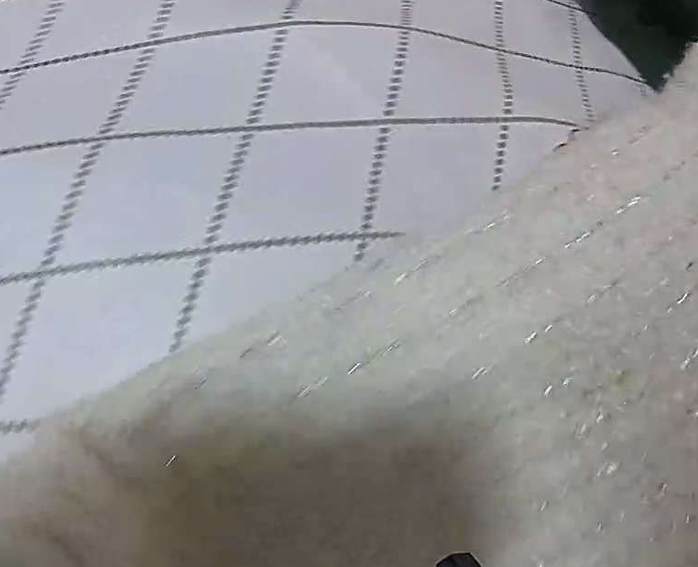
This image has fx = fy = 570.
What's the z-distance of the surface at 355,114 from the camera?
1) 710 mm
2) 467 mm
3) 202 mm
4) 307 mm
3
Need to know the nearer one: the surface at 176,66 or the surface at 87,172.
1) the surface at 87,172
2) the surface at 176,66
1
Need depth of the surface at 411,125 from the camera.
1) 344 mm
2) 204 mm
2
Can you tell if the surface at 370,33 is more than 100 mm away from the camera?
1) Yes
2) No
1
how far away is the surface at 373,187 from the camera in this shot
1) 189 mm
2) 105 mm
1
I'd like the distance from the camera to the surface at 503,150.
1) 212 mm
2) 315 mm
1
